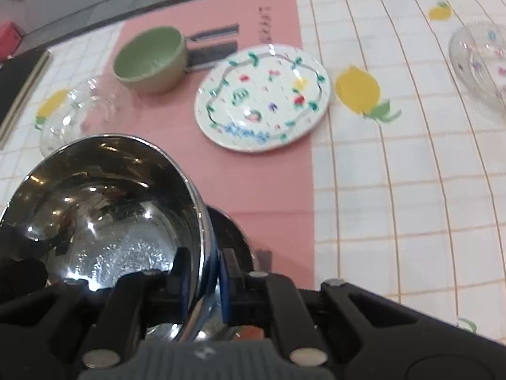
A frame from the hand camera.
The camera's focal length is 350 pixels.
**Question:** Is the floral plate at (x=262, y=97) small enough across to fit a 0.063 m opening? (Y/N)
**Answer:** N

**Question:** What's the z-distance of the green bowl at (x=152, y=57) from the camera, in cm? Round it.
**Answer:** 45 cm

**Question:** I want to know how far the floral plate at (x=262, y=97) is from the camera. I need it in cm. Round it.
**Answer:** 37 cm

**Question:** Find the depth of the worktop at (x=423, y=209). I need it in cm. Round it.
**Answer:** 26 cm

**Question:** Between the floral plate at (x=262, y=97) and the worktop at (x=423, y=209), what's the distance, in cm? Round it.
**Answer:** 20 cm

